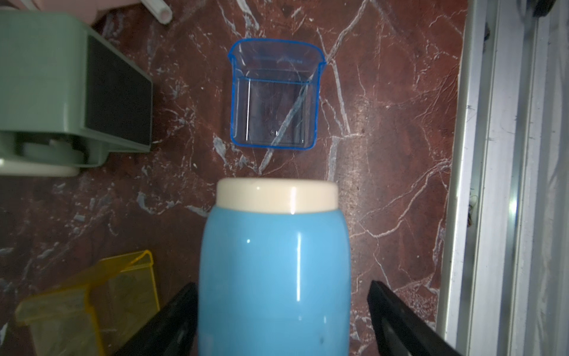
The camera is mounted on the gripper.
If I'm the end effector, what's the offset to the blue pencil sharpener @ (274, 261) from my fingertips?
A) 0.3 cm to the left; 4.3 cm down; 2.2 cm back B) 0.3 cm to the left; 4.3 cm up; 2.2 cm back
B) 0.3 cm to the left; 4.3 cm up; 2.2 cm back
